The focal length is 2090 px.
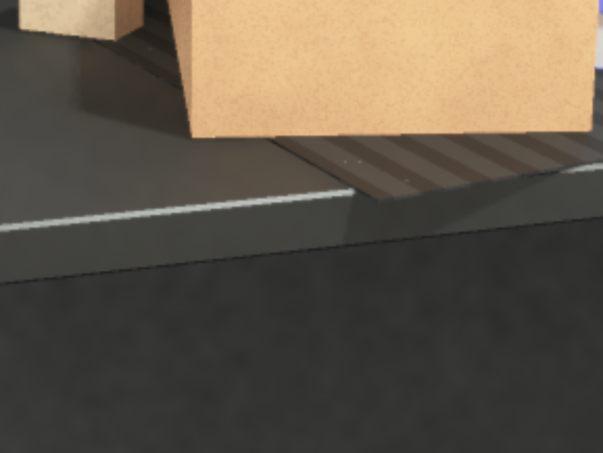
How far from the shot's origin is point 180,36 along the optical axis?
1135 millimetres

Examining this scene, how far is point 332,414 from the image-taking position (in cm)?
185.5

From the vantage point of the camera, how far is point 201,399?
1806 millimetres

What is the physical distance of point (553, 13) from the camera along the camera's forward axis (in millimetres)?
1029

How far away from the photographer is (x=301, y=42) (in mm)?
1020

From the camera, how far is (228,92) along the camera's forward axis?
102.5 cm

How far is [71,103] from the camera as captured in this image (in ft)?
3.567

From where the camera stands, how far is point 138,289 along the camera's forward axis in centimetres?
175.0
